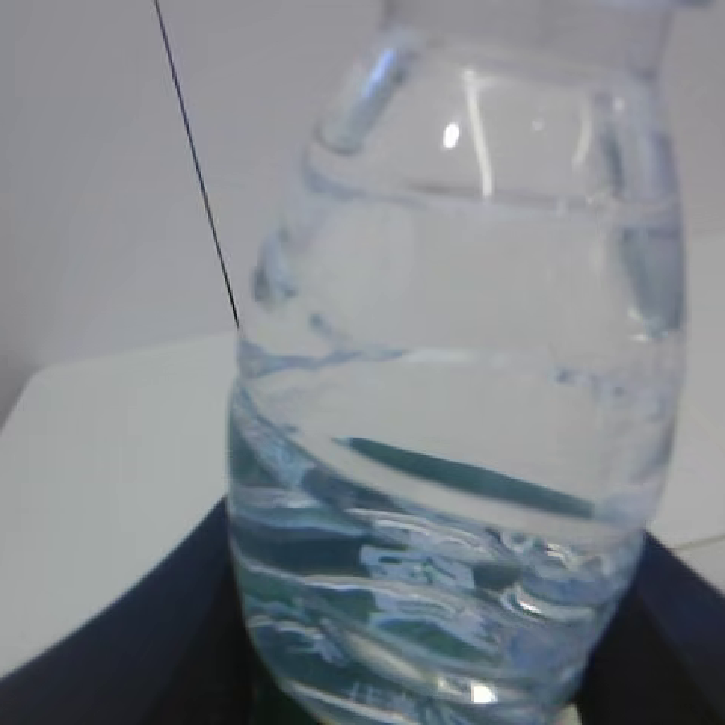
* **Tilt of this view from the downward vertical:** 62 deg
